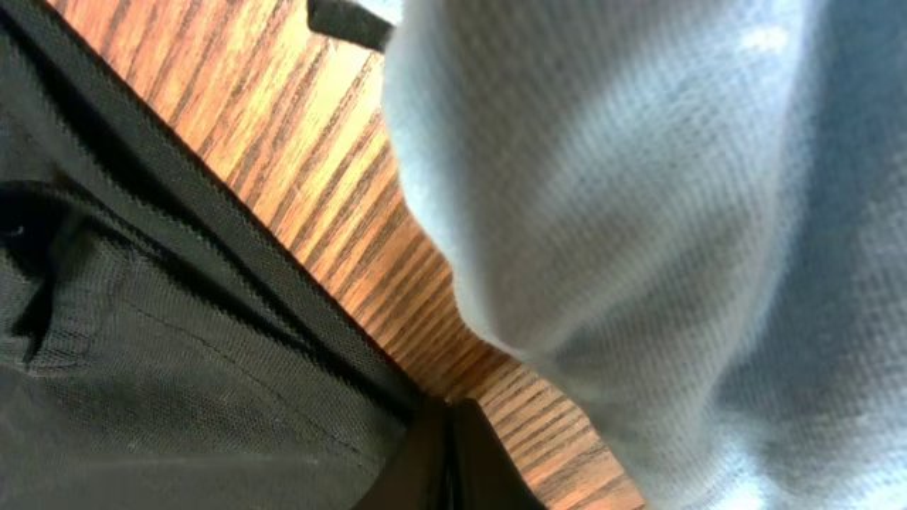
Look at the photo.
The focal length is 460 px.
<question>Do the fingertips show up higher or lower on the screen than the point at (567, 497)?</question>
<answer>Higher</answer>
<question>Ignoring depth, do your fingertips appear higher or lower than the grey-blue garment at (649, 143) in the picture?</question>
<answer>Lower</answer>
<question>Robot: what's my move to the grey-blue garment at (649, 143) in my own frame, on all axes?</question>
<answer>Right: 2.7 cm, up: 5.9 cm and back: 0.9 cm</answer>
